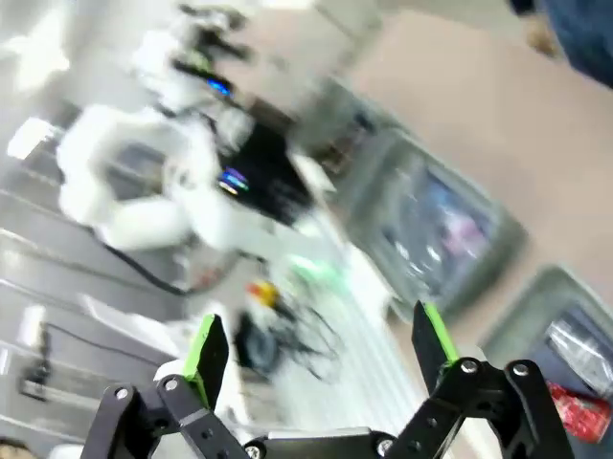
Is pixel [270, 173] out past 480 cm from the camera? Format: JSON Answer: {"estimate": false}
From this vantage point, how far off is pixel [130, 42], in centimetres? Format: JSON Answer: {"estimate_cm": 370}
From where this photo was taken, how far away is pixel [43, 357], in centimetres? Format: JSON Answer: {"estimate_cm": 214}
Depth check: is pixel [77, 257] in front of pixel [265, 33] from the camera's point of view? Format: JSON Answer: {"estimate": false}
camera to pixel [23, 312] distance pls
(Unit: centimetres) Format: JSON Answer: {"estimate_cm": 221}
